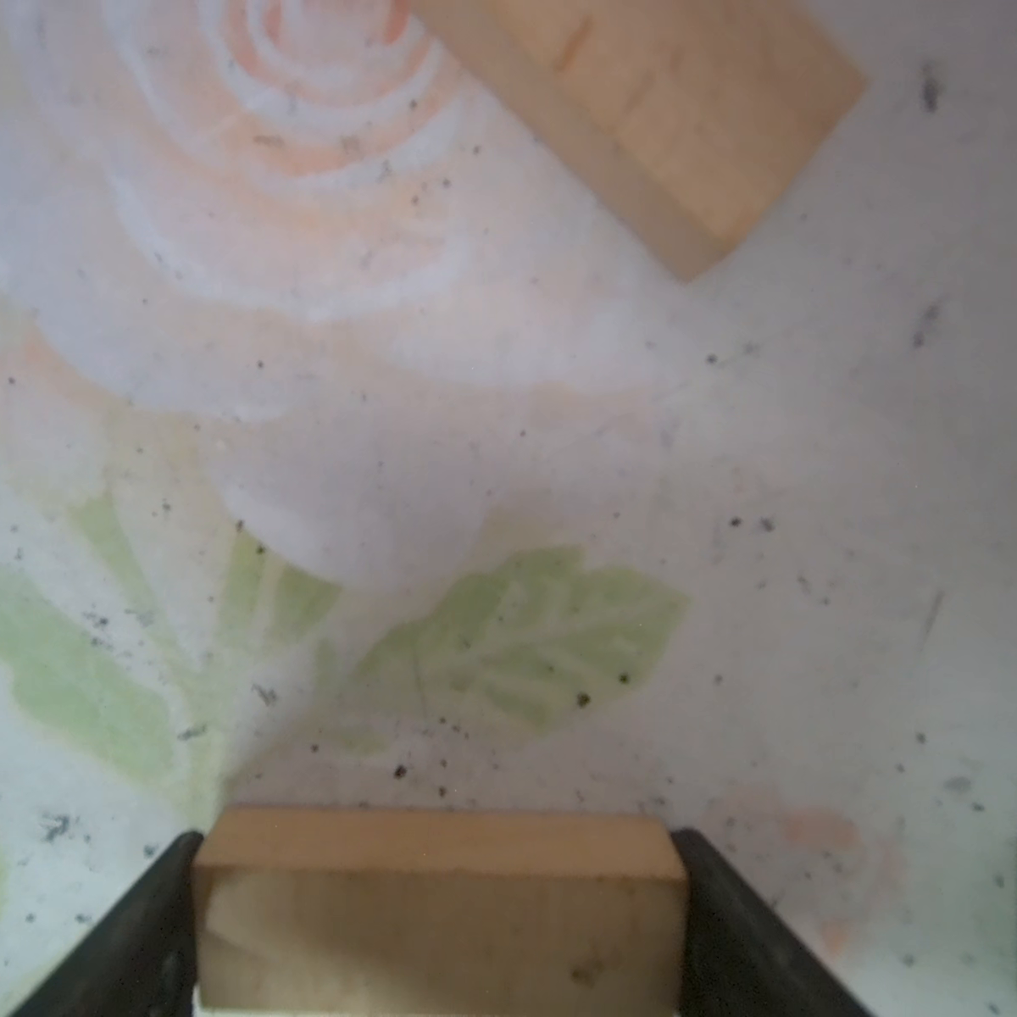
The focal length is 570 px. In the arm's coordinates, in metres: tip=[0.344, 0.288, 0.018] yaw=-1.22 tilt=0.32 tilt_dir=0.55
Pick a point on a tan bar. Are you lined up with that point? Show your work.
Tan bar: at (439, 925)
Spot straight below the gripper: (432, 867)
Offset right in the picture ≈ 0.002 m
Offset up in the picture ≈ -0.001 m
Picture right, in the arm's axes = (cos(yaw), sin(yaw)) = (cos(-1.22), sin(-1.22)) = (0.344, -0.939)
Picture up, in the arm's axes = (-sin(yaw), cos(yaw)) = (0.939, 0.344)
Move = offset right × picture right + offset up × picture up = 0.002 × (0.344, -0.939) + (-0.001) × (0.939, 0.344) = (0.000, -0.002) m
New position = tip + move = (0.344, 0.288) + (0.000, -0.002) = (0.344, 0.286) m
Length of the move = √(0.000² + (-0.002)²) = 0.002 m
Lined up (within 0.02 m)? 0.002 < 0.02, so yes
